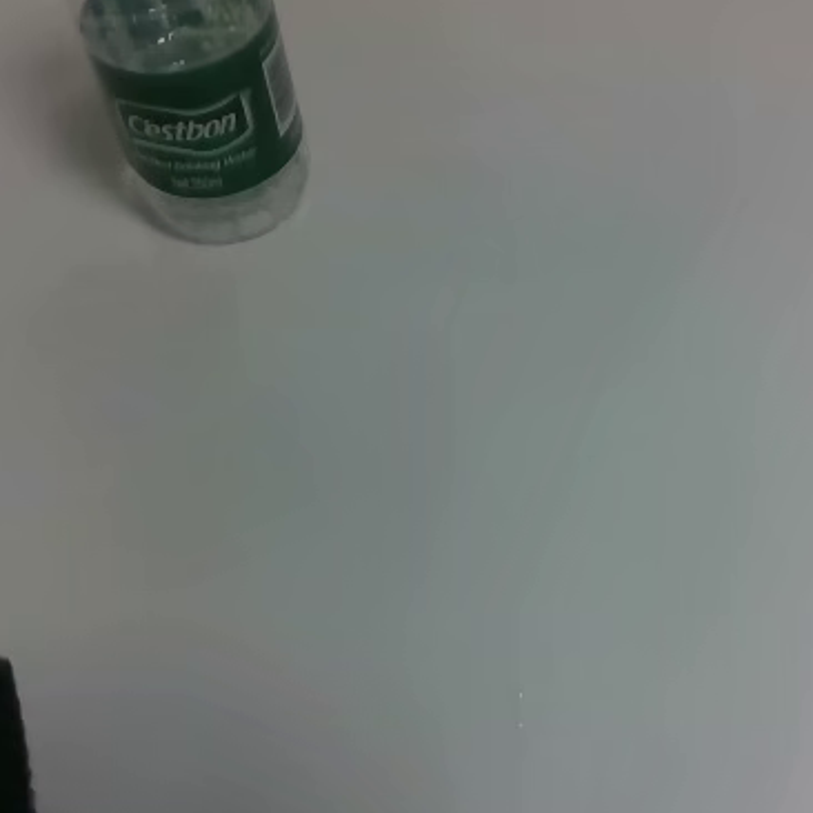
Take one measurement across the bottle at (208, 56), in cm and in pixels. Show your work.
True size: about 5.3 cm
Edge pixels: (99, 83), (281, 39)
Size in the image = sqrt((281 - 99)^2 + (83 - 39)^2) = 187 px
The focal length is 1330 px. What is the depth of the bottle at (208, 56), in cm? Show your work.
Depth = focal length * true size / size in the image = 1330 * 5.3 / 187 = 37.7 cm
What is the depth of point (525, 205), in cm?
45.7
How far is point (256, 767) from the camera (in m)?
0.342
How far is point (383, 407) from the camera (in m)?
0.409
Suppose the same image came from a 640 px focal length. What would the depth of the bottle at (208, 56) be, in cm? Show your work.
Depth = focal length * true size / size in the image = 640 * 5.3 / 187 = 18.1 cm
